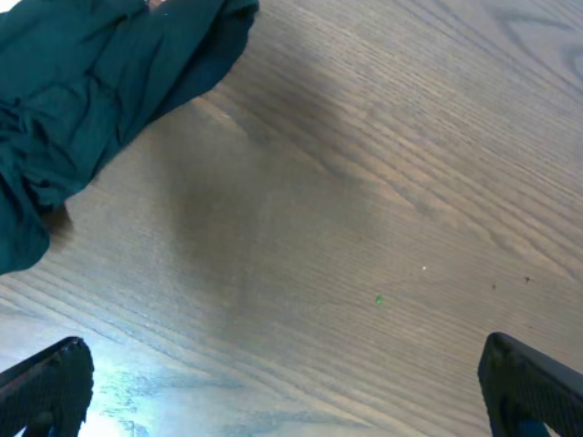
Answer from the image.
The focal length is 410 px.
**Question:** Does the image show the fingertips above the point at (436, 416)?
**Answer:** Yes.

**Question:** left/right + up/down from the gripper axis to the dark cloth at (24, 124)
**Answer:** 155 mm left and 11 mm up in the gripper frame.

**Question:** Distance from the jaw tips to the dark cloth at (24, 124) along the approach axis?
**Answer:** 175 mm more.

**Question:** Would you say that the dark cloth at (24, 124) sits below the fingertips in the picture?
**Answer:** No.

